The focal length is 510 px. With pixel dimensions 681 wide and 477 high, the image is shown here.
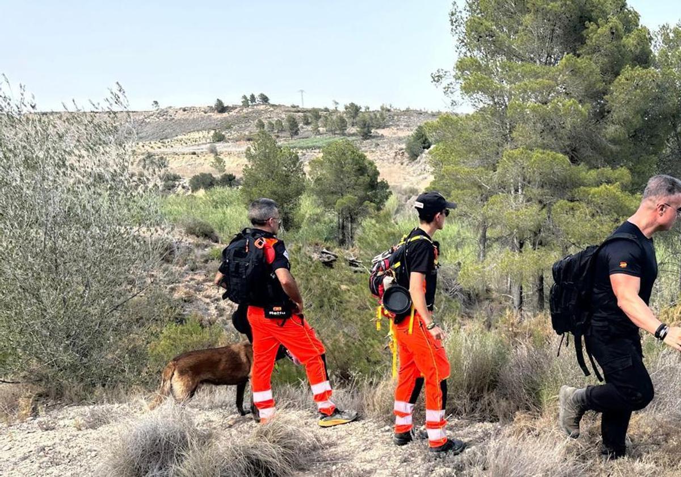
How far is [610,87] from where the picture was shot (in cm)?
1157

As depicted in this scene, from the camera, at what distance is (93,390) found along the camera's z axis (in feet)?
20.8

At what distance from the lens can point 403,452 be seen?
136 inches

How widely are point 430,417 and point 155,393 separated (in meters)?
2.65

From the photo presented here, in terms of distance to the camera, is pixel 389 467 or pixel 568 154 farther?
pixel 568 154

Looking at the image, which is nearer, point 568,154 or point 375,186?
point 568,154

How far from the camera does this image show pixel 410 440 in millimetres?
3578

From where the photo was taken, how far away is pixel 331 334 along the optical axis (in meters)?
6.41

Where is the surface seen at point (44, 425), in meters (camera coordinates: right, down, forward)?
(-2.66, 1.67, 4.57)

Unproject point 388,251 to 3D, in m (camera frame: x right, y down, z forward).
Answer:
(0.35, 0.10, 3.69)

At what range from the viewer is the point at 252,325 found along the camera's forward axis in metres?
4.06

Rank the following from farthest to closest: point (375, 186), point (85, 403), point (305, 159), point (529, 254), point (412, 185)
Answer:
1. point (305, 159)
2. point (412, 185)
3. point (375, 186)
4. point (529, 254)
5. point (85, 403)

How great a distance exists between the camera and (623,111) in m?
11.4

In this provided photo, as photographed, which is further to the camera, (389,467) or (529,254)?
(529,254)

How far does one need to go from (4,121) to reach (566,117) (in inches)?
410

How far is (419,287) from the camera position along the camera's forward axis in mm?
3203

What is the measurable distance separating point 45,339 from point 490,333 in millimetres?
5394

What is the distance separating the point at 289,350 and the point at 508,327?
280 centimetres

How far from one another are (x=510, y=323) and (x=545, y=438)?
2.63 metres

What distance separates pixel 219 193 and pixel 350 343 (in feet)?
89.5

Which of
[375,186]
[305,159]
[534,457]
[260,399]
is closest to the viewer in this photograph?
[534,457]

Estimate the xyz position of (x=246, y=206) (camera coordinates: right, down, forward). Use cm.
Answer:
(-463, -155, 2512)

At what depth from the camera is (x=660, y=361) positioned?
4168 millimetres
